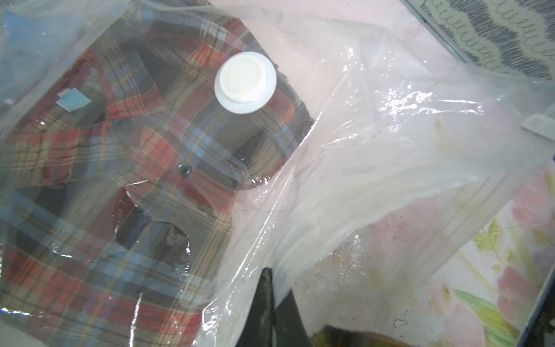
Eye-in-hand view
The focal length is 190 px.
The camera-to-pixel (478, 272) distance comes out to 0.26 m.
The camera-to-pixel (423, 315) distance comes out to 0.24 m.
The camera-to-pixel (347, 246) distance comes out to 0.24 m.
